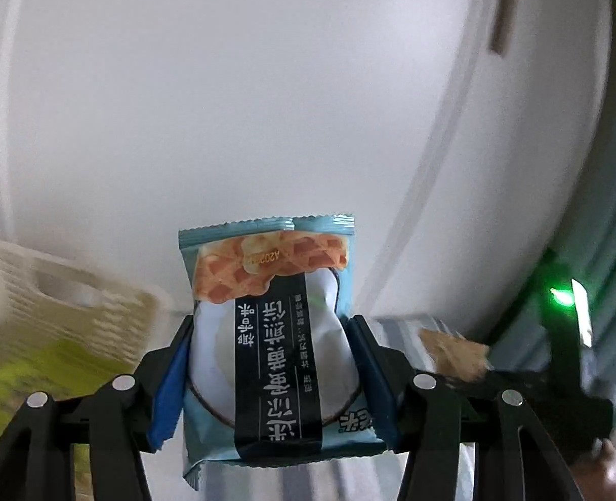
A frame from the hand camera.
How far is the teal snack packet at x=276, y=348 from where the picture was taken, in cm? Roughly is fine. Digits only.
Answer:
9
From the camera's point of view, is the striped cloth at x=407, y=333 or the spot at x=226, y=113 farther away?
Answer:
striped cloth at x=407, y=333
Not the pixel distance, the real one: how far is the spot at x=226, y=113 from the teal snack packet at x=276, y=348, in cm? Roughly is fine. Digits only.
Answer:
23
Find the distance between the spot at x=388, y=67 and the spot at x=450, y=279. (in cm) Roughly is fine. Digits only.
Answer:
38
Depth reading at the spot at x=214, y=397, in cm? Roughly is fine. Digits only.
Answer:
8
